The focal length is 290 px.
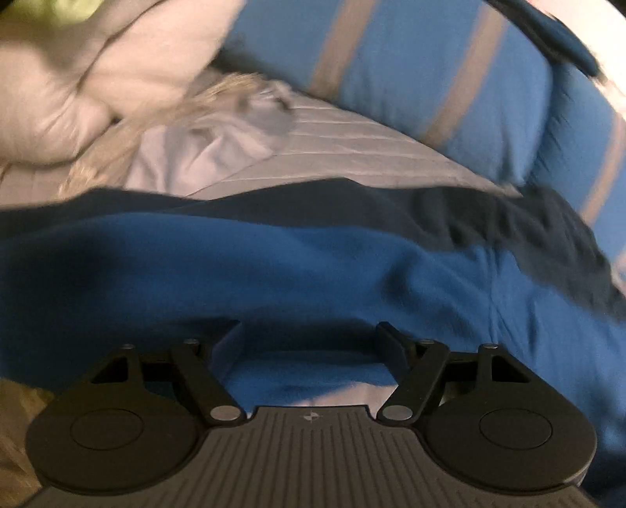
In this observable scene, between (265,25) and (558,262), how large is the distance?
0.500 meters

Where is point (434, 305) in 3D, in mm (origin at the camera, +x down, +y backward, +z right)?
(28, -170, 78)

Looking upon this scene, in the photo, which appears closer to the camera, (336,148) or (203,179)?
(203,179)

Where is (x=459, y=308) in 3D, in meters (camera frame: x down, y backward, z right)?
(0.032, -0.175, 0.101)

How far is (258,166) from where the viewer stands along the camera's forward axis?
0.262 metres

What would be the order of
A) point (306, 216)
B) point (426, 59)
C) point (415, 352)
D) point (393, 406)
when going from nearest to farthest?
1. point (393, 406)
2. point (415, 352)
3. point (306, 216)
4. point (426, 59)

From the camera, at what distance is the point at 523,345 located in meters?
0.181

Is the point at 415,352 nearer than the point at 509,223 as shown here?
Yes

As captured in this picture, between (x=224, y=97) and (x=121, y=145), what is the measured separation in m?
0.157

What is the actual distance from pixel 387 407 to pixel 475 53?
48.2 centimetres

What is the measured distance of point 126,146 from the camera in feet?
0.695

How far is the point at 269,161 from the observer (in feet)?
0.896

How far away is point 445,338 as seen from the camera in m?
0.165

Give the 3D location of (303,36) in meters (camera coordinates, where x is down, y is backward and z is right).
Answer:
(-0.315, -0.315, -0.010)

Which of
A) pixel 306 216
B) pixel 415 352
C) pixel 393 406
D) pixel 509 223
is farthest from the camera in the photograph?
pixel 509 223

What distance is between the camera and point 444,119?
1.216 feet

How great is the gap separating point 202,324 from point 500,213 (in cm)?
28.5

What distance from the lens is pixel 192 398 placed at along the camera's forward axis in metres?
0.064

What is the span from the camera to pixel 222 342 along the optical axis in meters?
0.102

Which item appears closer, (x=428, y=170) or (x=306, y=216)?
(x=306, y=216)

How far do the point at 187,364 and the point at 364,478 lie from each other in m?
0.061

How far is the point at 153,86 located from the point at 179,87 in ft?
0.123

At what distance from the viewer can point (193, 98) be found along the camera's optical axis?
29.4 centimetres
